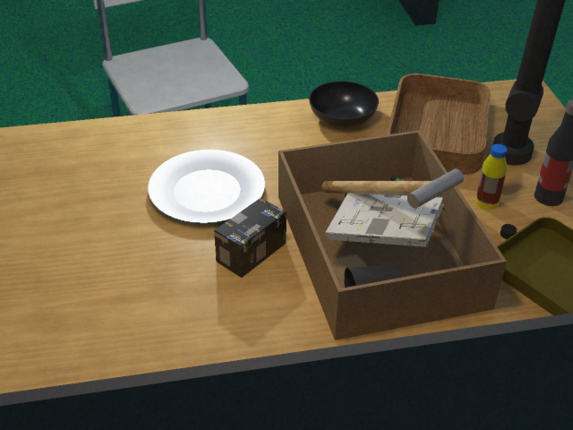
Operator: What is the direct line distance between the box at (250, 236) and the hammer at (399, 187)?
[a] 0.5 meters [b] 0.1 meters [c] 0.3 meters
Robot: c
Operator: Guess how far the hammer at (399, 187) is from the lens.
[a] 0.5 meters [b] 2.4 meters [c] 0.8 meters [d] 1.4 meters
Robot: d
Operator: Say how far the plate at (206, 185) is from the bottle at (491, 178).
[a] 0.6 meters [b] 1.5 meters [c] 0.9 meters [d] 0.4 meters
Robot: a
